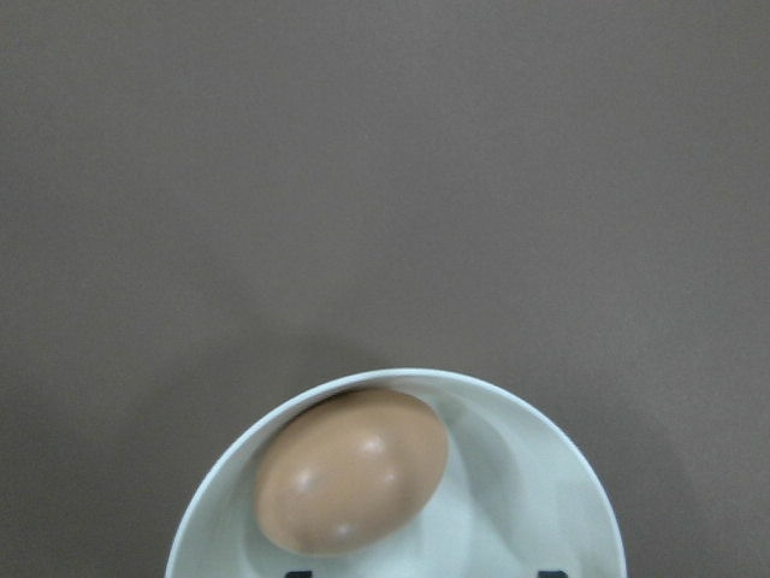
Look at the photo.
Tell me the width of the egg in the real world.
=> 0.040 meters
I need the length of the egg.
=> 0.058 meters
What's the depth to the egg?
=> 0.147 meters
